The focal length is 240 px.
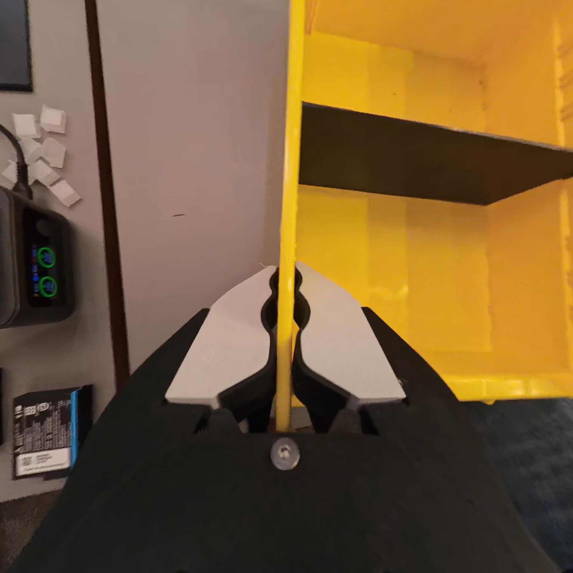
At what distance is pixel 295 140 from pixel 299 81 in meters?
0.024

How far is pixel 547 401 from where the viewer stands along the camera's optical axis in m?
0.222

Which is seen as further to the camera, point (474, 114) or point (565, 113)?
point (474, 114)

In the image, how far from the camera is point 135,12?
0.177 metres

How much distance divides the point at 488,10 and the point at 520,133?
0.091m

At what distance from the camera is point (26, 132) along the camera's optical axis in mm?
167

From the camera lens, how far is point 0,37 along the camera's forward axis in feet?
0.556

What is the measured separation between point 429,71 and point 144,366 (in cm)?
29.3

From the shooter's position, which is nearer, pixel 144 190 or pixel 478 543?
pixel 478 543

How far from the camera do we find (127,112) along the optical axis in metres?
0.172

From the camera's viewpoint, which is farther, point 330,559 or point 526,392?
point 526,392

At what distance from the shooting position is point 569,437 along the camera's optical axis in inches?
8.36

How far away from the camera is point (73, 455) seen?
15.4 cm

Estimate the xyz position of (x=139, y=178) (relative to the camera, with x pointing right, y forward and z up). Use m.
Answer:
(-0.105, 0.172, 0.078)

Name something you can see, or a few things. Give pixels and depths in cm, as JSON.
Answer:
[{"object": "grey table", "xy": [192, 155], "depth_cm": 17.9}, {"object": "black divider", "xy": [418, 161], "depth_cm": 14.9}, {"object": "battery pack", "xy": [46, 434], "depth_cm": 15.3}]

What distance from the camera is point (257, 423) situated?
174mm

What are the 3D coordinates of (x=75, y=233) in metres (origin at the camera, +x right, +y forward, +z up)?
(-0.151, 0.172, 0.038)

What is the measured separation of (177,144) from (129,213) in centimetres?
6.2
